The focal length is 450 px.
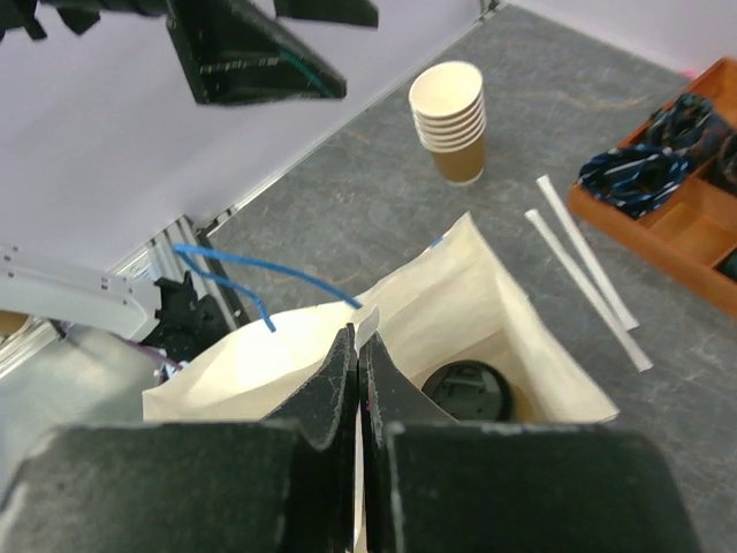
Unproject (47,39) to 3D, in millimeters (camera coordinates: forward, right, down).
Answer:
(585, -418, -312)

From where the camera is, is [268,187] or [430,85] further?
[268,187]

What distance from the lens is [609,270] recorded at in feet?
1.741

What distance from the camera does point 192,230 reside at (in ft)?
2.742

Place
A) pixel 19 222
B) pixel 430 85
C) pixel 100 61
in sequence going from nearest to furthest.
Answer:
pixel 430 85
pixel 100 61
pixel 19 222

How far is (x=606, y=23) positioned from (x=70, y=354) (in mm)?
1044

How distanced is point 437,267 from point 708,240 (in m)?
0.390

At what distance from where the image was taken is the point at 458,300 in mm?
364

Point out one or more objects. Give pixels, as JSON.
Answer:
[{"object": "bag", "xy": [507, 312]}]

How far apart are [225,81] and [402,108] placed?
0.578 meters

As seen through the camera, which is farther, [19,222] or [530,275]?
[19,222]

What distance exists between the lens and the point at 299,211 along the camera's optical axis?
0.757 meters

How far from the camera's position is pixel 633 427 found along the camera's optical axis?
448mm

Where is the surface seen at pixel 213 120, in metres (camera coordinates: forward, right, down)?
(0.768, -0.262, -0.269)

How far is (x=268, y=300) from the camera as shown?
689 millimetres

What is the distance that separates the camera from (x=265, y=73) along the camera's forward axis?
256 millimetres

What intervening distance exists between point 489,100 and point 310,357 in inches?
22.42

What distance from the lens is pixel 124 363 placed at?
732 millimetres
